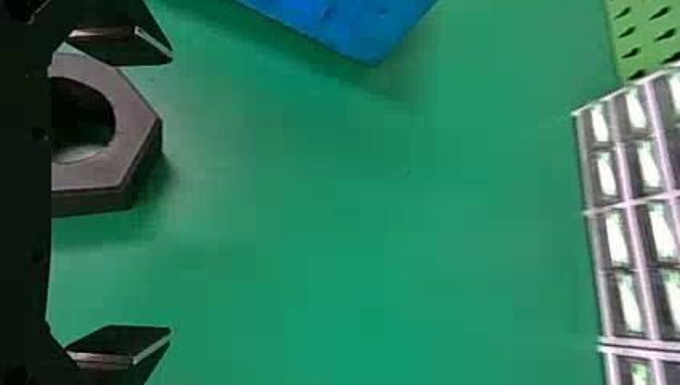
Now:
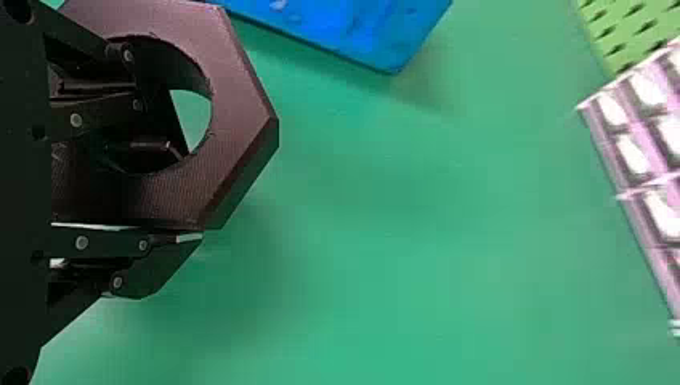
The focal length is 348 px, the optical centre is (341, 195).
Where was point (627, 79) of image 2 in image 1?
[624, 94]
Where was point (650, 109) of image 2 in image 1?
[634, 132]
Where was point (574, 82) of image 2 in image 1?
[575, 86]
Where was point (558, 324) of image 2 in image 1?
[481, 331]
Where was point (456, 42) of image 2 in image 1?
[451, 33]
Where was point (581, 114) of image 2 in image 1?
[573, 120]
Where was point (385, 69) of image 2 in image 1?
[363, 61]
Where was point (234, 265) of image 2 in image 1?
[173, 247]
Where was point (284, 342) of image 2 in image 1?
[208, 321]
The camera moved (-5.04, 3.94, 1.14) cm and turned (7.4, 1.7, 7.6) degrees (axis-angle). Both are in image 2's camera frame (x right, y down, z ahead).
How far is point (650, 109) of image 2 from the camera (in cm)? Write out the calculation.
Match in image 1: (634, 132)
Lens distortion: small
Without the rotation = (634, 132) rotated by (-7.4, -1.7, -7.6) degrees = (603, 143)
Disparity in x = 603 - 650 = -47 px
Pixels from centre = 603 - 341 = 262 px
Depth = (focal length × move right - pixels from centre × move ahead) / disparity = (348 × (-5.04) - 262 × 1.14) / (-47) = (-1753.92 - 298.68) / (-47) = -2052.6 / (-47) = 43.7 cm
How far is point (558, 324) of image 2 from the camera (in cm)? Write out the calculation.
Match in image 1: (481, 331)
Lens distortion: small
Without the rotation = (481, 331) rotated by (-7.4, -1.7, -7.6) degrees = (497, 363)
Disparity in x = 497 - 558 = -61 px
Pixels from centre = 497 - 341 = 156 px
Depth = (focal length × move right - pixels from centre × move ahead) / disparity = (348 × (-5.04) - 156 × 1.14) / (-61) = (-1753.92 - 177.84) / (-61) = -1931.76 / (-61) = 31.7 cm
